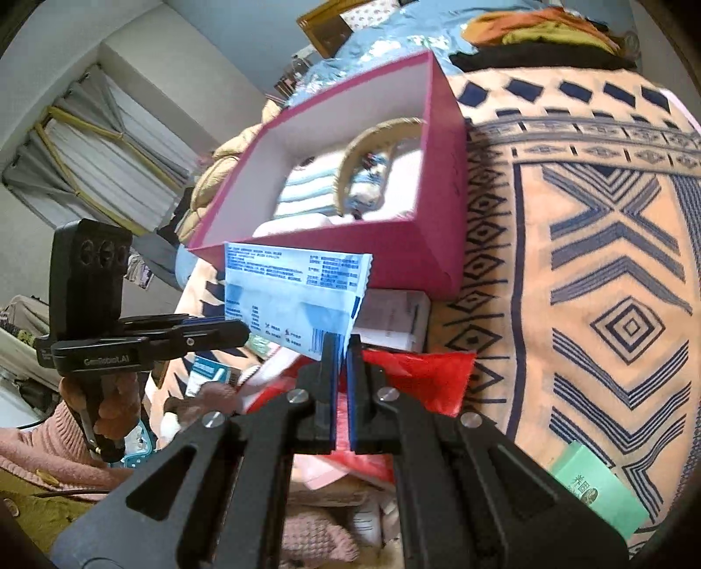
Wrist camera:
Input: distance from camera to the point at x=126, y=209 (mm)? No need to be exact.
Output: 1826 mm.
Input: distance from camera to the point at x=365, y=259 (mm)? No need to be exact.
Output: 121 mm.
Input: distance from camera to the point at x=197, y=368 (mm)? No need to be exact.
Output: 329 mm.
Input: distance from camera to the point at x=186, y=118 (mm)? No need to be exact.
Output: 1861 mm.
